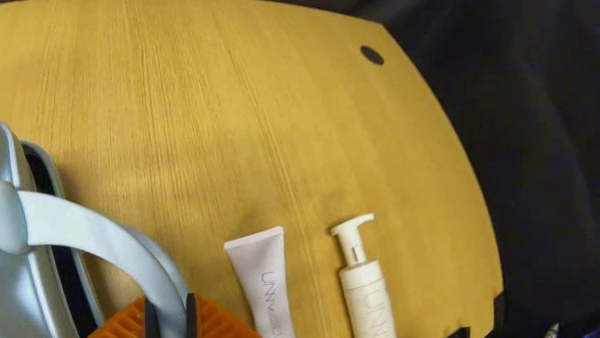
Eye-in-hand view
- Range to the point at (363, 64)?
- 56.1 cm or so.
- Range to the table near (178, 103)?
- 33.6 cm or so.
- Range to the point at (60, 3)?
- 34.0 cm or so.
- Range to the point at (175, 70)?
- 36.0 cm or so.
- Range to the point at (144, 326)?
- 10.1 cm or so.
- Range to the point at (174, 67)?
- 36.2 cm or so.
